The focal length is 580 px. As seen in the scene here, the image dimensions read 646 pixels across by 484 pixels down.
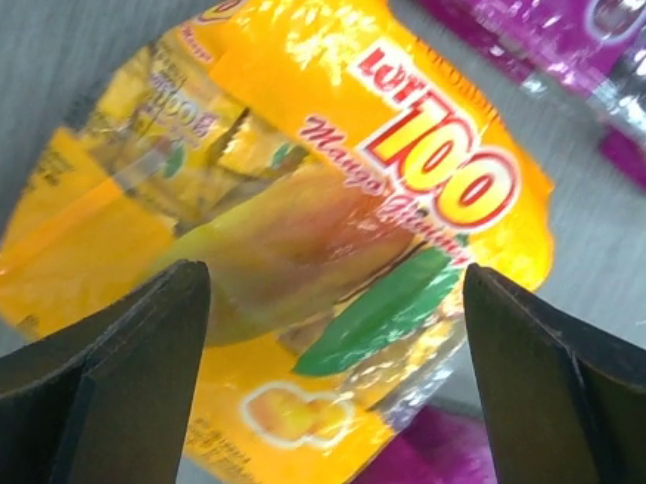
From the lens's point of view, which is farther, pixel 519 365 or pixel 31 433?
pixel 519 365

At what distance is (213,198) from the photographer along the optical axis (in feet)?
0.566

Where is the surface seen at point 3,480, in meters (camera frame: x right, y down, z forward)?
(-0.034, 0.025, 0.064)

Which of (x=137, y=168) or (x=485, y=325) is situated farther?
(x=137, y=168)

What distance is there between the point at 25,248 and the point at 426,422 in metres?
0.175

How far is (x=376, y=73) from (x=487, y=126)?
4.0 cm

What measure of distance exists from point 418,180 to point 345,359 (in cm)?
5.7

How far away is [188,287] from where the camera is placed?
0.130 metres

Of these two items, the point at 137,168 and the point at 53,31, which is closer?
the point at 137,168

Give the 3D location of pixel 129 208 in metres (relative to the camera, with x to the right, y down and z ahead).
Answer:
(-0.056, -0.010, 0.170)

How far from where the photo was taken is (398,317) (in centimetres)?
17.4

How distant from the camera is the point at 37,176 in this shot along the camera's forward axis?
17.3 centimetres

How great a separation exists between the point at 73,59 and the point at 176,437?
0.471 feet

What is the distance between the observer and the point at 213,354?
16.7cm

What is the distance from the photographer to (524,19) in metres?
0.182

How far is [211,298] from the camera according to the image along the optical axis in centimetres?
16.9

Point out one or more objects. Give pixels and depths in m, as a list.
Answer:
- orange-yellow packet (288, 244): 0.174 m

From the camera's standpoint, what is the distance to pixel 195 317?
0.452ft
